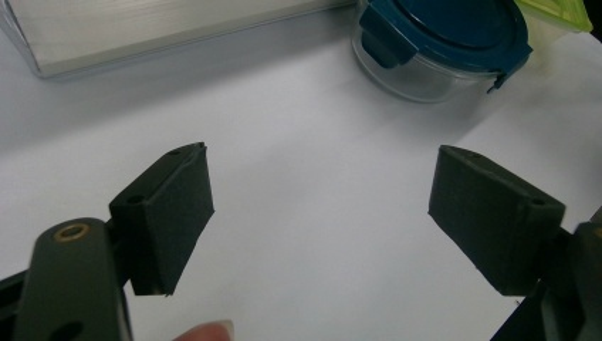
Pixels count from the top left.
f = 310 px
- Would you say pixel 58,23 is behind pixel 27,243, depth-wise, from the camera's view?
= yes
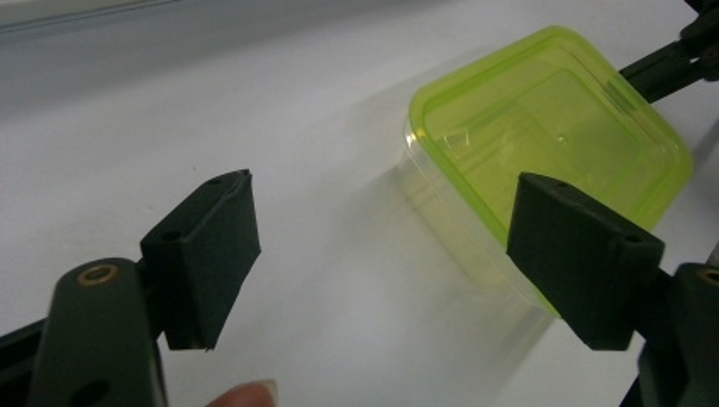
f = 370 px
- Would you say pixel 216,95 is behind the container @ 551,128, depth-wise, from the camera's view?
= no
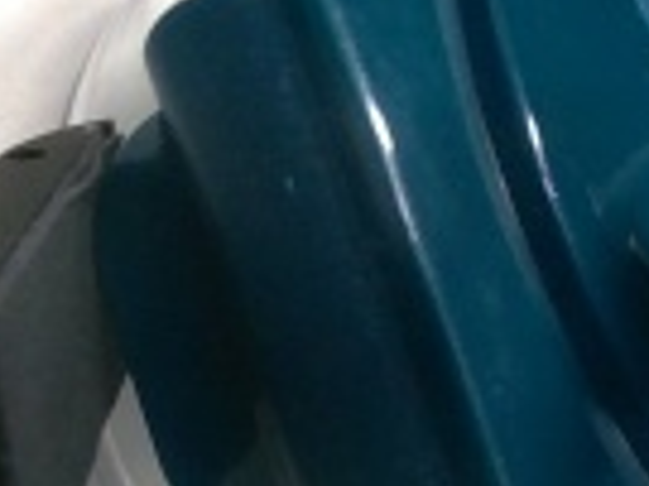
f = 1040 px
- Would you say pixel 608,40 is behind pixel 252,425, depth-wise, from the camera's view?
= yes
